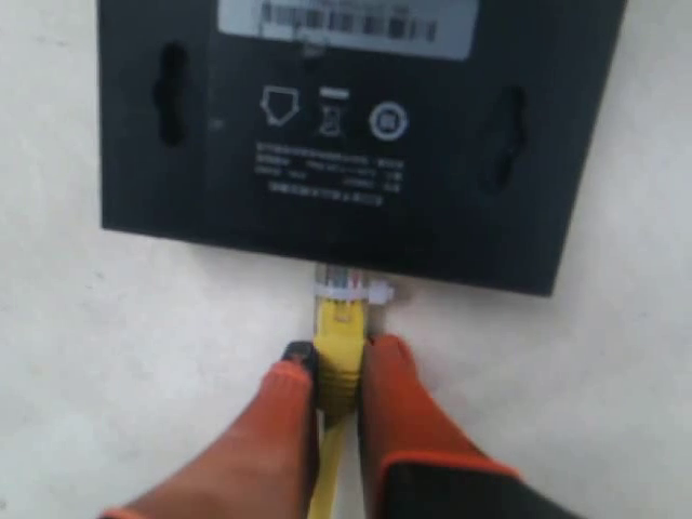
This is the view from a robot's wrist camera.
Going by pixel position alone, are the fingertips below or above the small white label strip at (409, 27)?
below

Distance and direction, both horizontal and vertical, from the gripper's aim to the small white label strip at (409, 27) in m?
0.011 m right, 0.073 m up

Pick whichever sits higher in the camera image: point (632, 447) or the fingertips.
the fingertips

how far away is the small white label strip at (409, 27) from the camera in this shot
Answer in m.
0.088 m

